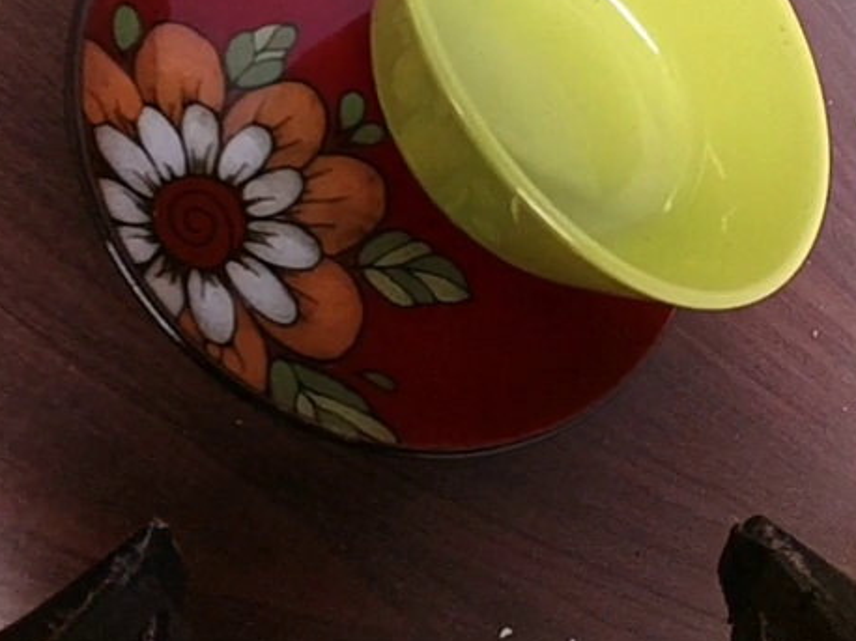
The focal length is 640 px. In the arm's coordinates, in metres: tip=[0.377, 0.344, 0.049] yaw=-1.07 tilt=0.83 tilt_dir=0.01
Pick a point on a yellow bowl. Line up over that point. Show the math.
Yellow bowl: pixel (600, 94)
Spot straight below the gripper: (380, 534)
Gap right in the image ≈ 0.046 m
Gap up in the image ≈ 0.099 m
Image right, in the arm's axes = (cos(yaw), sin(yaw)) = (cos(-1.07), sin(-1.07)) = (0.480, -0.877)
Image up, in the arm's axes = (-sin(yaw), cos(yaw)) = (0.877, 0.480)
Move = gap right × image right + gap up × image up = 0.046 × (0.480, -0.877) + 0.099 × (0.877, 0.480) = (0.109, 0.007) m
Target = tip + move = (0.377, 0.344) + (0.109, 0.007) = (0.486, 0.351) m
Length of the move = √(0.109² + 0.007²) = 0.109 m
Lined up to begin with (within 0.02 m)? 0.109 ≥ 0.02, so no
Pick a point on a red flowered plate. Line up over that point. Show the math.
Red flowered plate: pixel (270, 223)
Spot straight below the gripper: (380, 534)
Gap right in the image ≈ -0.027 m
Gap up in the image ≈ 0.061 m
Image right, in the arm's axes = (cos(yaw), sin(yaw)) = (cos(-1.07), sin(-1.07)) = (0.480, -0.877)
Image up, in the arm's axes = (-sin(yaw), cos(yaw)) = (0.877, 0.480)
Move = gap right × image right + gap up × image up = -0.027 × (0.480, -0.877) + 0.061 × (0.877, 0.480) = (0.041, 0.053) m
Target = tip + move = (0.377, 0.344) + (0.041, 0.053) = (0.418, 0.397) m
Length of the move = √(0.041² + 0.053²) = 0.067 m
Lined up to begin with (within 0.02 m)? 0.067 ≥ 0.02, so no
